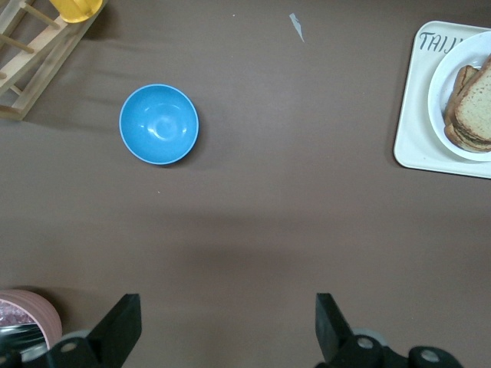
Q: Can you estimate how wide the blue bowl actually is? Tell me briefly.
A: About 13.2 cm, judging by the image.
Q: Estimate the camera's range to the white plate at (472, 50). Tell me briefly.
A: About 52.0 cm.
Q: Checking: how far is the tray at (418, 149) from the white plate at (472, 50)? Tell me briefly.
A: It comes to 18.8 cm.
